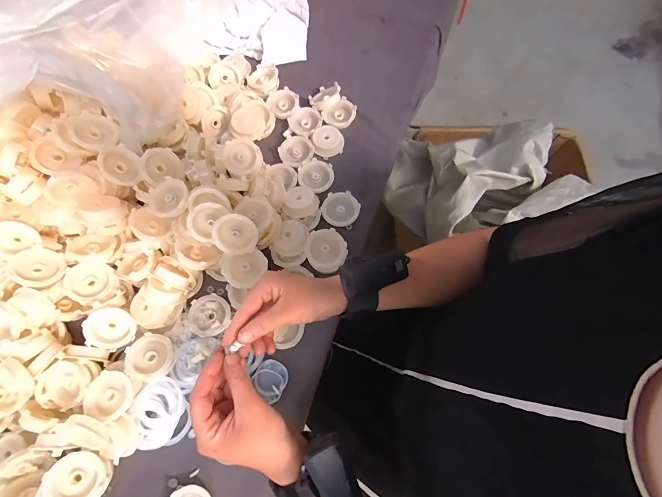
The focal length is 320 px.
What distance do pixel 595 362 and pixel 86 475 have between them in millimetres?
561

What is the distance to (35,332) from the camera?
0.374m

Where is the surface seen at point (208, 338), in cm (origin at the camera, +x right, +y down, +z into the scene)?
(-15.8, 11.7, 41.5)

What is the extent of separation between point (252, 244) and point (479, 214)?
453 millimetres

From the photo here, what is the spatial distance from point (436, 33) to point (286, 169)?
388mm

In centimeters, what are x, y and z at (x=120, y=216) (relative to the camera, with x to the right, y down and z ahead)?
(-26.9, -4.0, 41.0)

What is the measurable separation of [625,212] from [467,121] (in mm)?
1338

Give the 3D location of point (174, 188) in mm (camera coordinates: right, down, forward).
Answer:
(-206, -79, 422)

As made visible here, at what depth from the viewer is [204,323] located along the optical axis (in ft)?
1.415

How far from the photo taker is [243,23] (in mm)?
588

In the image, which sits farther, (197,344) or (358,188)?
(358,188)

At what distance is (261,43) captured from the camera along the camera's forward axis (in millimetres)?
583

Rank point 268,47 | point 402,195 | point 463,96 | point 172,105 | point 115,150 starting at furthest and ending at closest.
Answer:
point 463,96 > point 402,195 > point 268,47 > point 172,105 > point 115,150

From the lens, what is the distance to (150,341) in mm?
406

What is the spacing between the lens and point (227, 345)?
1.023ft

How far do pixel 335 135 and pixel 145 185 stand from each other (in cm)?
28.9

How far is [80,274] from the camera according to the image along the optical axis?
1.347 feet

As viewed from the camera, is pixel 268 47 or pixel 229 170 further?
pixel 268 47

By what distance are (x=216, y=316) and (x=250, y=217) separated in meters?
0.141

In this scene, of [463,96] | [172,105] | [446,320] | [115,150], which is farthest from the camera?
[463,96]

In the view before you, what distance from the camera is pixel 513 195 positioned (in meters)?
0.649

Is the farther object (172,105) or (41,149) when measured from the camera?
(172,105)

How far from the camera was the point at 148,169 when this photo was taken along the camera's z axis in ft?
1.442
